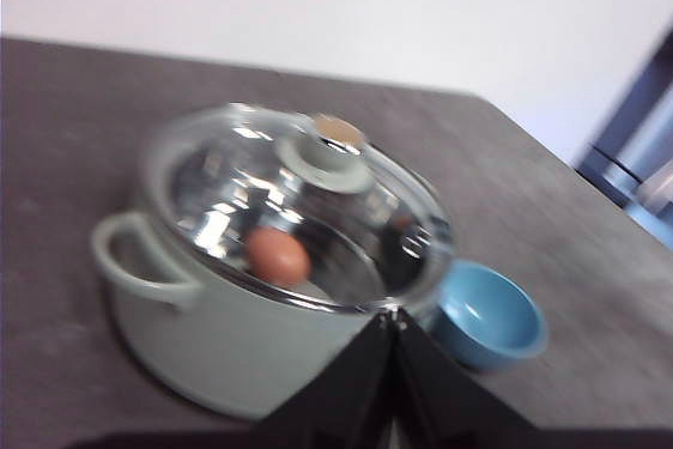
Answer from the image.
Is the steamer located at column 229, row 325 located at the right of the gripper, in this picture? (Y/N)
N

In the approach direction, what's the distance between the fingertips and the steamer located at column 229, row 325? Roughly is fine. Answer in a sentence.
The axial distance from the jaws to the steamer located at column 229, row 325 is 17 cm.

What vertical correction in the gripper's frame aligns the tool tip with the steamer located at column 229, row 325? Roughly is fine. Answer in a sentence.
For the arm to point straight at the steamer located at column 229, row 325, its up/down shift in the gripper's own frame is 10 cm down.

